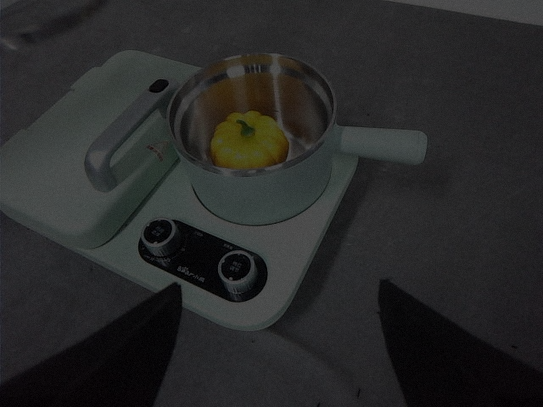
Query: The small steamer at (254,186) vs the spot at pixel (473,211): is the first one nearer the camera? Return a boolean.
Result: True
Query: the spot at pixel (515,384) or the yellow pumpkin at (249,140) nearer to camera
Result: I'd say the spot at pixel (515,384).
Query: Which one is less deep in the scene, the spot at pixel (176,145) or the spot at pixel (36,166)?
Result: Closer: the spot at pixel (176,145)
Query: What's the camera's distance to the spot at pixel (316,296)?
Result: About 390 millimetres.
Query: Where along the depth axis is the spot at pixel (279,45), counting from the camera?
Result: Approximately 644 millimetres.
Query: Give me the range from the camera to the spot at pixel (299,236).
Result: Its depth is about 368 millimetres.
